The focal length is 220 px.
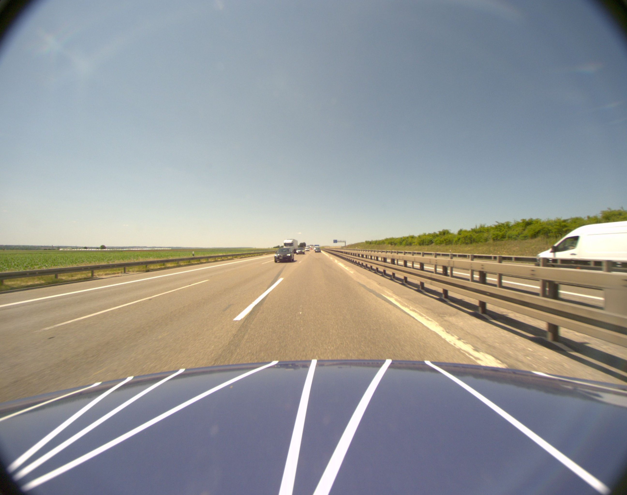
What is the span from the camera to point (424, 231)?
6913 centimetres

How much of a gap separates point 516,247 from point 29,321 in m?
45.7

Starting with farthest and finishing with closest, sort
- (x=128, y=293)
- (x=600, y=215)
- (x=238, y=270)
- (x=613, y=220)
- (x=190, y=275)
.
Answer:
(x=600, y=215)
(x=613, y=220)
(x=238, y=270)
(x=190, y=275)
(x=128, y=293)

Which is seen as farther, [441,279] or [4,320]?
[441,279]

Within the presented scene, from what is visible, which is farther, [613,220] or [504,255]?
[504,255]

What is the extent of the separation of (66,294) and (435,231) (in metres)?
67.8

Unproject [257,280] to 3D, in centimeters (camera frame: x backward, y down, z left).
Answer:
(-1155, 162, 299)

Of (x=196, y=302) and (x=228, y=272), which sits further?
(x=228, y=272)

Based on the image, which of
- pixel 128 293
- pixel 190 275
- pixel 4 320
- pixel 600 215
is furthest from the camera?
pixel 600 215

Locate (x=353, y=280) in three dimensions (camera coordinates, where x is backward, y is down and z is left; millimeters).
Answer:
(-10638, 1463, -1884)

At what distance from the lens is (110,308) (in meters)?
6.68

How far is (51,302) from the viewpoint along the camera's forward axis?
769 cm

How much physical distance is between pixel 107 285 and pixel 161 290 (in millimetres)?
4564

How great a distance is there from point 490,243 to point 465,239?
294 inches

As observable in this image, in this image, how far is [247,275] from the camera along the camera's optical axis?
13744mm

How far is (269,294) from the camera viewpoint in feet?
27.3

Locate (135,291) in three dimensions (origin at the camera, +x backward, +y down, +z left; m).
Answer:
(-9.28, 1.75, 7.56)

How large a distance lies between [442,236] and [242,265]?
51.2m

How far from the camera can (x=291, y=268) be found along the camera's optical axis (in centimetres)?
1786

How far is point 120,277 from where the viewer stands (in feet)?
47.5

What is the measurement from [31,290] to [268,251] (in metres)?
49.5

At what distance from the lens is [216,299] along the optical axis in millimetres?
7341

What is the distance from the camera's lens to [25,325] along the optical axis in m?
5.22
